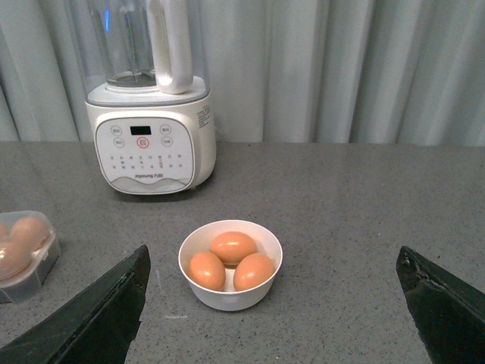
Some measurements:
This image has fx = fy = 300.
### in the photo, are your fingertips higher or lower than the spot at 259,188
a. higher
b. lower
b

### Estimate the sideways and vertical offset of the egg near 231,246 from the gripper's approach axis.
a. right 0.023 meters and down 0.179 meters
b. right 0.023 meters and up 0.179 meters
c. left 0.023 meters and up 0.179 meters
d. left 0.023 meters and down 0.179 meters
d

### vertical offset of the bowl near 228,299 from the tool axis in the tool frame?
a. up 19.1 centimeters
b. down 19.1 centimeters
b

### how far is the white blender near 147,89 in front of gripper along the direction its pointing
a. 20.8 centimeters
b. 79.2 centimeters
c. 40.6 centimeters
c

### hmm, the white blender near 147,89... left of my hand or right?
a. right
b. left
b

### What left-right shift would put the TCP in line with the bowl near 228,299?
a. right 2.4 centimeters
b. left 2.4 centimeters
b

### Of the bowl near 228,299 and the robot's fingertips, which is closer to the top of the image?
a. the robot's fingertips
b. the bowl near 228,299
a

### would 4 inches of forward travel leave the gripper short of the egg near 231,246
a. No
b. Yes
b

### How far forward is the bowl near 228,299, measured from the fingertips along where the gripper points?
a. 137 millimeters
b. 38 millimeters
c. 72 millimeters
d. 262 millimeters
a

